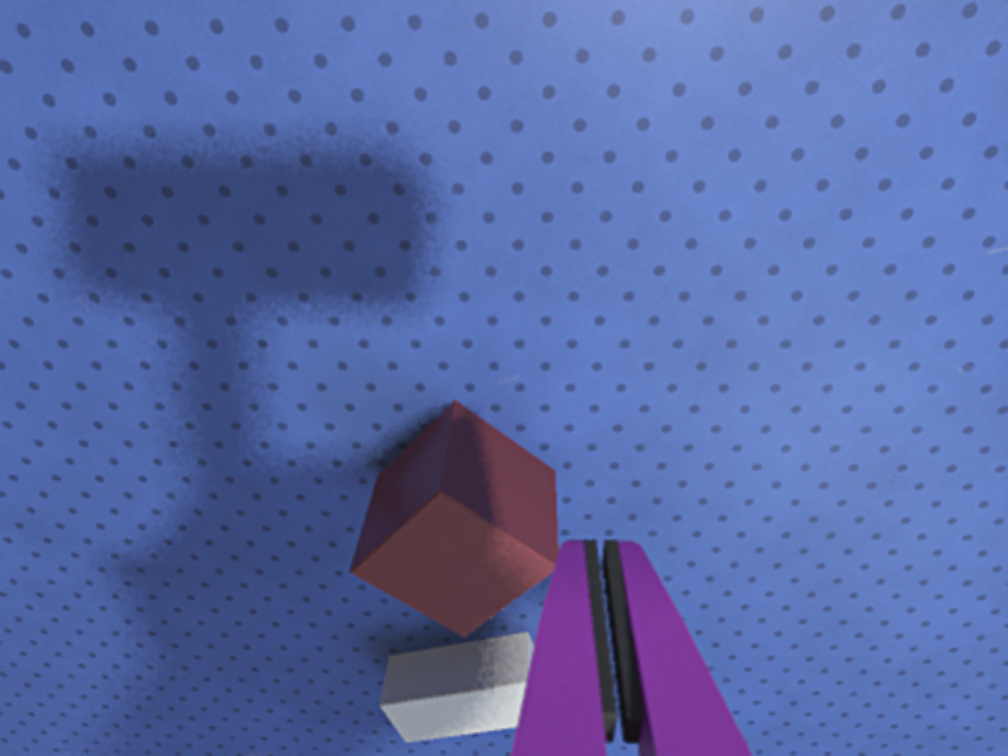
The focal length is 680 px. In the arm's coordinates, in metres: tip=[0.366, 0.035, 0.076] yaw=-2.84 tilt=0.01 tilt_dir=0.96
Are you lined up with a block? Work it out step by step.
Block: at (457, 688)
Spot straight below the gripper: (568, 251)
Error right in the image ≈ -0.033 m
Error up in the image ≈ -0.160 m
Image right, in the arm's axes = (cos(yaw), sin(yaw)) = (cos(-2.84), sin(-2.84)) = (-0.955, -0.297)
Image up, in the arm's axes = (-sin(yaw), cos(yaw)) = (0.297, -0.955)
Move = error right × image right + error up × image up = -0.033 × (-0.955, -0.297) + (-0.160) × (0.297, -0.955) = (-0.016, 0.163) m
Goal = tip + move = (0.366, 0.035) + (-0.016, 0.163) = (0.350, 0.198) m
Distance to move = √((-0.016)² + 0.163²) = 0.164 m
Lined up (within 0.02 m)? 0.164 ≥ 0.02, so no
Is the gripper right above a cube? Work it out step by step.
Cube: at (459, 522)
Spot straight below the gripper: (568, 251)
Error right in the image ≈ -0.027 m
Error up in the image ≈ -0.057 m
Image right, in the arm's axes = (cos(yaw), sin(yaw)) = (cos(-2.84), sin(-2.84)) = (-0.955, -0.297)
Image up, in the arm's axes = (-sin(yaw), cos(yaw)) = (0.297, -0.955)
Move = error right × image right + error up × image up = -0.027 × (-0.955, -0.297) + (-0.057) × (0.297, -0.955) = (0.009, 0.062) m
Goal = tip + move = (0.366, 0.035) + (0.009, 0.062) = (0.375, 0.097) m
Distance to move = √(0.009² + 0.062²) = 0.063 m
Lined up (within 0.02 m)? 0.063 ≥ 0.02, so no
